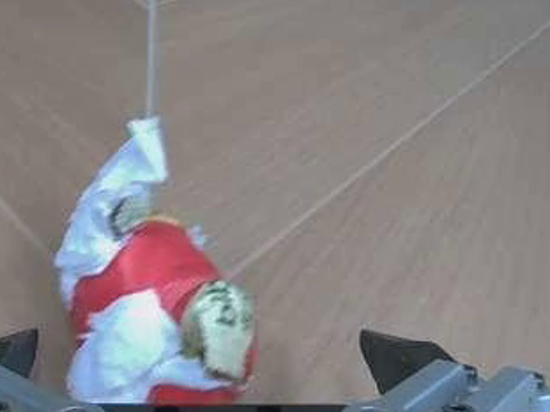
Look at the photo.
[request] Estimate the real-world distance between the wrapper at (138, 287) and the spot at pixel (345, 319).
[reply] About 4.1 inches, straight-line.
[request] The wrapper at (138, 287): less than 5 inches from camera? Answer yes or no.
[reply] no
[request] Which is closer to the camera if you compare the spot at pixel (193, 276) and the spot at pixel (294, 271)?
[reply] It's the spot at pixel (193, 276).
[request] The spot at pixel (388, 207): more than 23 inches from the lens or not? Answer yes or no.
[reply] no
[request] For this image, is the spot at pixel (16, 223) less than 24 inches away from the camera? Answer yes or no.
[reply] yes
